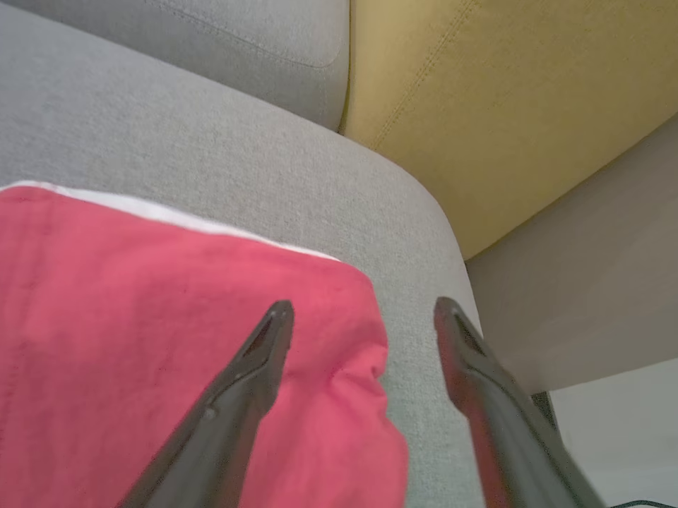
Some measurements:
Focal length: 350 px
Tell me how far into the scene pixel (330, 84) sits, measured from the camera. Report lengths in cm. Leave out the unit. 43.4
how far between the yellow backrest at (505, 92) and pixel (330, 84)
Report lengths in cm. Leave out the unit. 20.0
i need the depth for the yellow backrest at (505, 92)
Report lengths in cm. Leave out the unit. 34.8
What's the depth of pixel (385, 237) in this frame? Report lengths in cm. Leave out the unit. 25.9
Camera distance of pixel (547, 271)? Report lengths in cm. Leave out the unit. 48.7
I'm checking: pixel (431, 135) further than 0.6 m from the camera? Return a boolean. False
